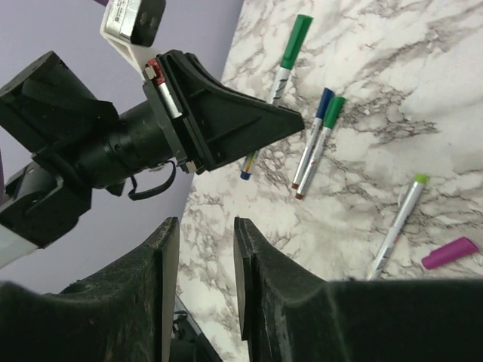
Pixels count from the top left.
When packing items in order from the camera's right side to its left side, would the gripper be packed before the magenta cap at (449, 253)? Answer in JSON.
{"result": "no"}
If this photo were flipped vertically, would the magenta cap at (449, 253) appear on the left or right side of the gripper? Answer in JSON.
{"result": "right"}
